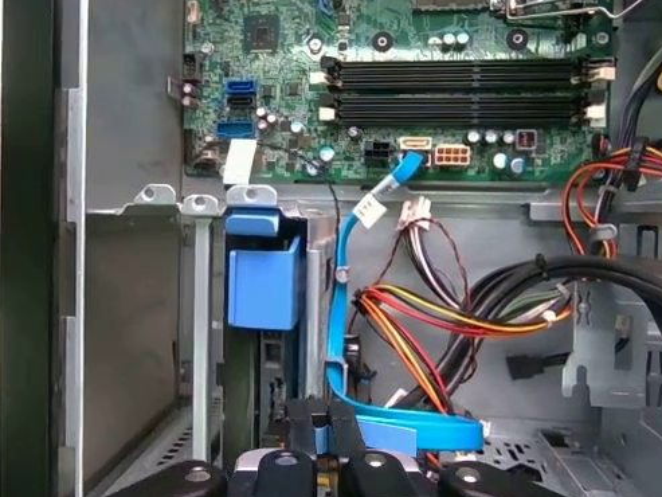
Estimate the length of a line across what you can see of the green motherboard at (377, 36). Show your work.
Physical size ≈ 24.4 cm
Opposite edges: (185, 36), (612, 36)
Size in pixels = 612 - 185 = 427 px
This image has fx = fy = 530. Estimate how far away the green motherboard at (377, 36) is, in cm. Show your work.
Distance from the camera = focal length * physical size / size in pixels = 530 * 24.4 / 427 = 30.3 cm
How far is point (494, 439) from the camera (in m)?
0.31
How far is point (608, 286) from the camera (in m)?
0.25
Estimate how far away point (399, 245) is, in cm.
31.8
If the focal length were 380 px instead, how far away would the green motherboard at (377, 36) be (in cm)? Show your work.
Distance from the camera = focal length * physical size / size in pixels = 380 * 24.4 / 427 = 21.7 cm
